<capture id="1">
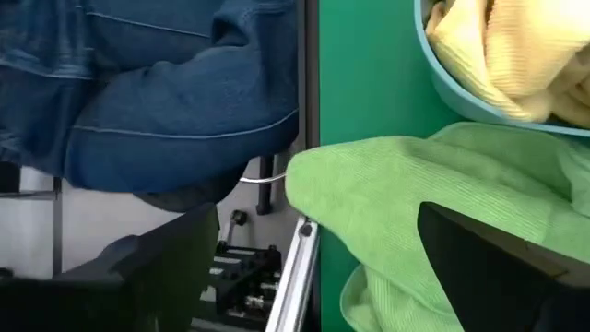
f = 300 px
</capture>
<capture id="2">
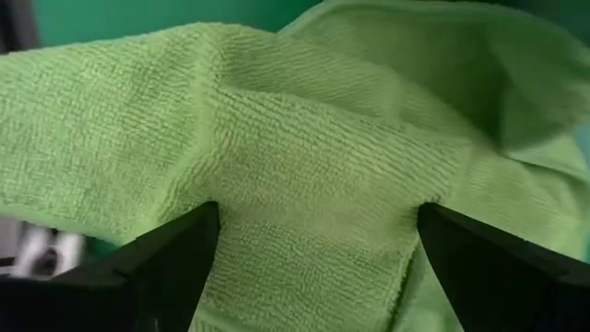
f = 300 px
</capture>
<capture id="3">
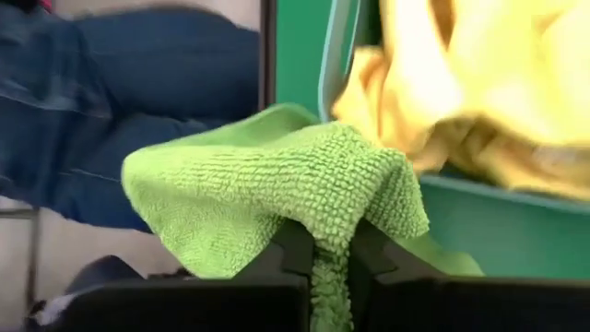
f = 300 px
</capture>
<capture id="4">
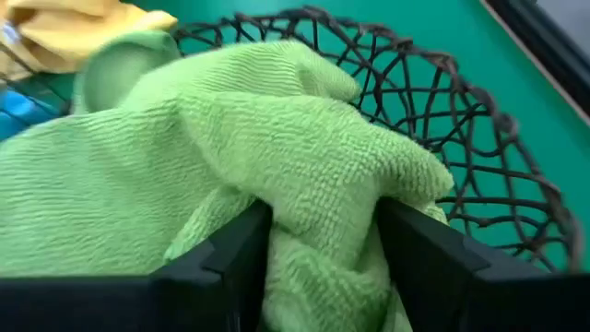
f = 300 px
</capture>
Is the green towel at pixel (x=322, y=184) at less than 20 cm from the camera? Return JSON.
{"estimate": true}

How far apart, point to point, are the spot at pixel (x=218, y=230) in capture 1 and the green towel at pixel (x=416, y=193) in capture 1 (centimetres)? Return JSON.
{"estimate_cm": 15.3}

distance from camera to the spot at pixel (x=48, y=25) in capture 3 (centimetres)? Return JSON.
{"estimate_cm": 42.8}

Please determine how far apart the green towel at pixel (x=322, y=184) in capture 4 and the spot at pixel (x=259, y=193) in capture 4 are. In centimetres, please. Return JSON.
{"estimate_cm": 1.9}

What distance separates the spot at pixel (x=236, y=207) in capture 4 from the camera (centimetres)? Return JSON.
{"estimate_cm": 9.1}

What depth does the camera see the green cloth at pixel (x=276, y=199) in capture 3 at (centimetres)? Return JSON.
{"estimate_cm": 8.6}

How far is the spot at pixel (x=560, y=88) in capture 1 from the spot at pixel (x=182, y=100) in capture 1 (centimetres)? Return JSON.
{"estimate_cm": 34.0}

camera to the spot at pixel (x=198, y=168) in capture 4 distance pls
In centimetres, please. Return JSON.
{"estimate_cm": 9.8}

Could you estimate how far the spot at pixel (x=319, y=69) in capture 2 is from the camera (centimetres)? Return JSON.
{"estimate_cm": 11.1}

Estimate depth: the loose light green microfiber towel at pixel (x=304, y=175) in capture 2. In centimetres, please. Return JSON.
{"estimate_cm": 10.2}

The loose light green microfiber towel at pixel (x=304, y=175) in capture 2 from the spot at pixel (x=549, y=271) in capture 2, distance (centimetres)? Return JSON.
{"estimate_cm": 6.7}

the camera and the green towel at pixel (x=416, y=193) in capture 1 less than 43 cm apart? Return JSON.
{"estimate": true}

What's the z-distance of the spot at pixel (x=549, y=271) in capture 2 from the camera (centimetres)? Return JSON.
{"estimate_cm": 6.0}

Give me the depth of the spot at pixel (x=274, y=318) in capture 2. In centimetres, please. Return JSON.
{"estimate_cm": 11.2}

